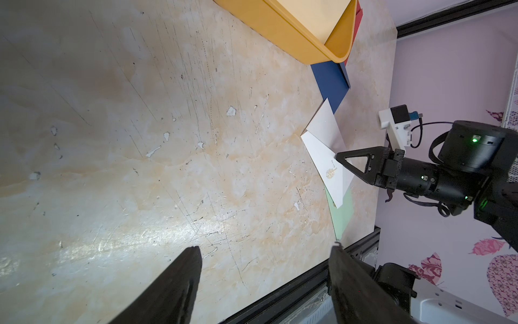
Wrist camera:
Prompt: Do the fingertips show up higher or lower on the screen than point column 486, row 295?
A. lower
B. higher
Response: B

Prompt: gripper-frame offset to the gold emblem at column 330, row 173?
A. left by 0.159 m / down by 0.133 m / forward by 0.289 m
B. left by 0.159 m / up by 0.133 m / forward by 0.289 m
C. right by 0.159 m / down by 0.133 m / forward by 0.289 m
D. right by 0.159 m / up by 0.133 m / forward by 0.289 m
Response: C

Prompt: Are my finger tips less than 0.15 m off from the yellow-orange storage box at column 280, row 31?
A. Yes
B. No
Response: B

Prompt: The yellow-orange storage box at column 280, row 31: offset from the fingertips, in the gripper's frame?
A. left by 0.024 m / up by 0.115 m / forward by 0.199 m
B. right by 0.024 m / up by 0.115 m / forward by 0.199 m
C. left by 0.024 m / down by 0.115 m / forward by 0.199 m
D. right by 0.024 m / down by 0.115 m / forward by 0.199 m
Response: B

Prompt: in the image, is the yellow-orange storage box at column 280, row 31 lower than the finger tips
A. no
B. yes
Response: A

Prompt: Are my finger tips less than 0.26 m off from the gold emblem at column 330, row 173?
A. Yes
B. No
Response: B

